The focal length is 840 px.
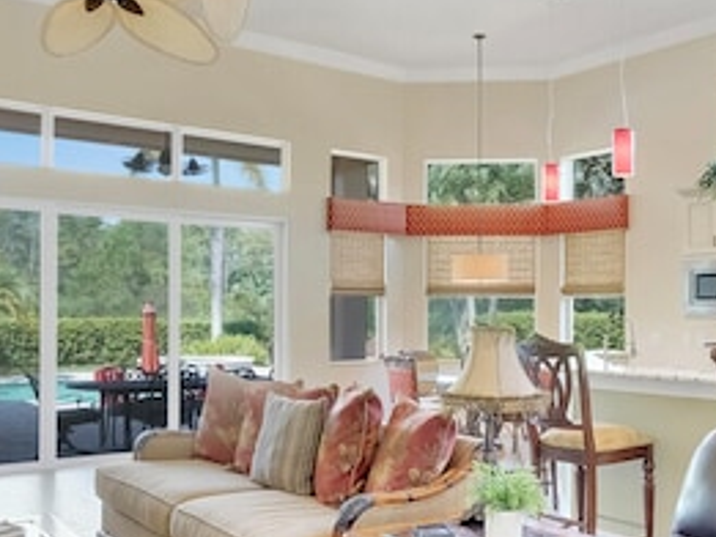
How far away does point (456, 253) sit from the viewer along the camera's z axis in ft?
28.3

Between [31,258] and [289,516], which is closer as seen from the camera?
[289,516]

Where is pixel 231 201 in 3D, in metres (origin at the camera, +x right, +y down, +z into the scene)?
(-1.13, -0.60, 7.85)

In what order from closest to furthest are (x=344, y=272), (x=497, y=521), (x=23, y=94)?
(x=497, y=521), (x=23, y=94), (x=344, y=272)

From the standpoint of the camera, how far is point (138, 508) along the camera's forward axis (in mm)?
3988

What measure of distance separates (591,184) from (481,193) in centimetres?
116

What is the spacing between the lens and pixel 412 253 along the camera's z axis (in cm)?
875

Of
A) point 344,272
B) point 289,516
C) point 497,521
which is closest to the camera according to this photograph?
point 497,521

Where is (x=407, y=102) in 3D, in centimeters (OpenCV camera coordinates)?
(55, -174, 890)

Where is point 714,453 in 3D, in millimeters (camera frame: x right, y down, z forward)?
(1031, 535, 2302)

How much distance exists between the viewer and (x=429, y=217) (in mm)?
8564

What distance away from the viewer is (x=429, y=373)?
6.90 m

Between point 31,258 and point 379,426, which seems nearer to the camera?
point 379,426

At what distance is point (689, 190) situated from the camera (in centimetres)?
690

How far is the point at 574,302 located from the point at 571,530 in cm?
549

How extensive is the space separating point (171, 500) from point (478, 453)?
4.62 feet

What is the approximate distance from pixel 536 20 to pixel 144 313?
14.0 feet

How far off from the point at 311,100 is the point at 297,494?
521 centimetres

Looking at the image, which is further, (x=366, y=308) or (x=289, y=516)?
(x=366, y=308)

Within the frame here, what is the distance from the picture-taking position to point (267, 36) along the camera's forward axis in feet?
26.2

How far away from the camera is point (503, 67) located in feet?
28.3

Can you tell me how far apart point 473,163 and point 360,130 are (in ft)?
4.05

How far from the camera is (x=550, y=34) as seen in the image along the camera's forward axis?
7.68m
